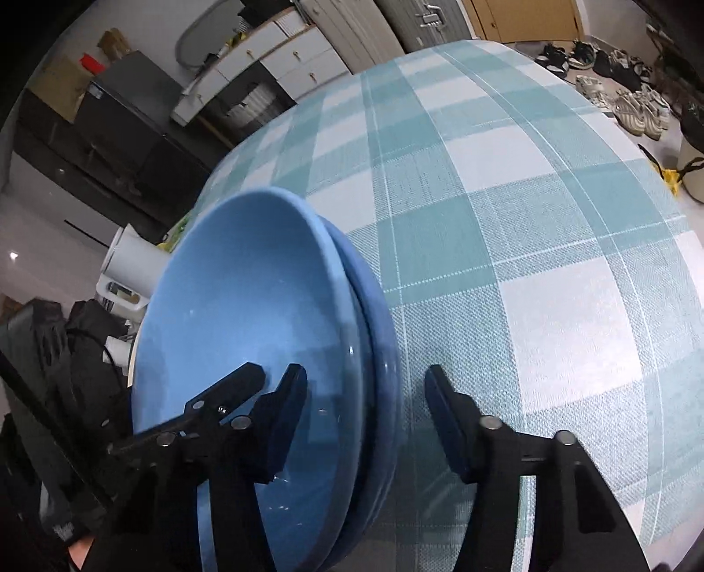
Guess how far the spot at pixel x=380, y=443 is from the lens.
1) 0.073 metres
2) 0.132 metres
1
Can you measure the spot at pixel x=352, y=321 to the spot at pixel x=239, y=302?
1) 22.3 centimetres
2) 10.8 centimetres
2
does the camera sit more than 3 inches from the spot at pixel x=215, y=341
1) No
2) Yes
2
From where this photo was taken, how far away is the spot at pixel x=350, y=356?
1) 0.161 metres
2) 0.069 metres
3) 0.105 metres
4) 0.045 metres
2
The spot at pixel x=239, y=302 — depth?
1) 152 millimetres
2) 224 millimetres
1
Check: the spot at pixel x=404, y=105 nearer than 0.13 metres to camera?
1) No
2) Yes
1
